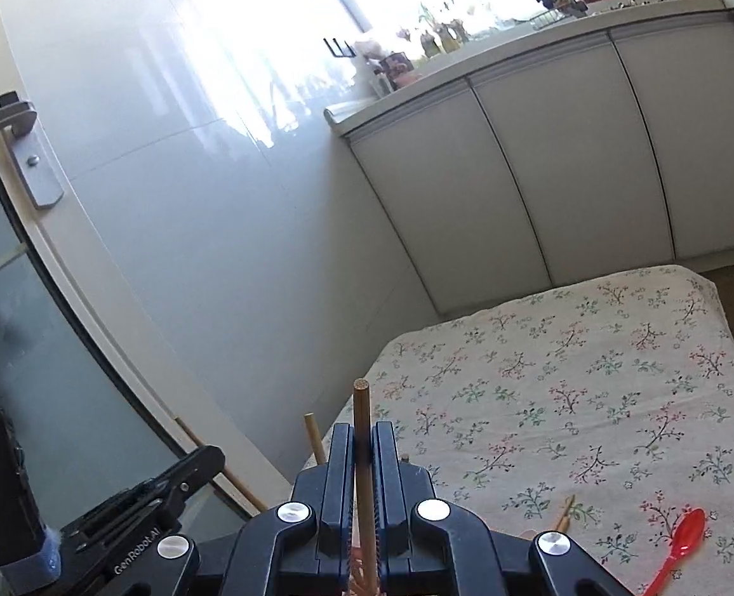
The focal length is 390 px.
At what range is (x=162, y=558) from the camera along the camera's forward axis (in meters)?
0.055

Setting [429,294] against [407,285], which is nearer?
[407,285]

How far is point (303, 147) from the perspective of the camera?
943mm

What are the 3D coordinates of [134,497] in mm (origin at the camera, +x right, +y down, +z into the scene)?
(-149, 124, 192)

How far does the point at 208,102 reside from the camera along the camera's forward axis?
71.3 cm

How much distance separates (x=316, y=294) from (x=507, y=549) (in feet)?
2.666

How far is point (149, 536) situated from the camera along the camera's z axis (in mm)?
130

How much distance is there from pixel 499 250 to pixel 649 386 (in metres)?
0.772

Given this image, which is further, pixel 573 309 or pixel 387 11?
pixel 387 11

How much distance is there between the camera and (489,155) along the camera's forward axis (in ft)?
3.162

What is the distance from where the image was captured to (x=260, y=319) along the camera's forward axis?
28.27 inches

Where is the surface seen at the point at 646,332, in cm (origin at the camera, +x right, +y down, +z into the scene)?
(39.1, 3.8, 44.2)

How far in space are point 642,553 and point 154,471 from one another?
0.526 metres

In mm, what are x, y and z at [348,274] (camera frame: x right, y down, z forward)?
(-47, -59, 971)

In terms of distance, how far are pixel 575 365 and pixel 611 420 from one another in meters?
0.115

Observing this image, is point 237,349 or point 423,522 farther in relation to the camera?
point 237,349

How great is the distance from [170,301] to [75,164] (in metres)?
0.285

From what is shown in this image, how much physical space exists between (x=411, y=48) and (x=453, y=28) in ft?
0.659

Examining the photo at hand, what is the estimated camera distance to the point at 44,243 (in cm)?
31.5

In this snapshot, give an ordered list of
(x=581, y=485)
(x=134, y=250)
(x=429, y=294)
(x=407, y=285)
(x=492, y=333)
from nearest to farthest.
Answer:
1. (x=581, y=485)
2. (x=134, y=250)
3. (x=492, y=333)
4. (x=407, y=285)
5. (x=429, y=294)

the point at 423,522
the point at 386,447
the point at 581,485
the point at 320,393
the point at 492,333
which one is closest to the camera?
the point at 423,522

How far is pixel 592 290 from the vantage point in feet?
1.875

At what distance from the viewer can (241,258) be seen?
2.336ft
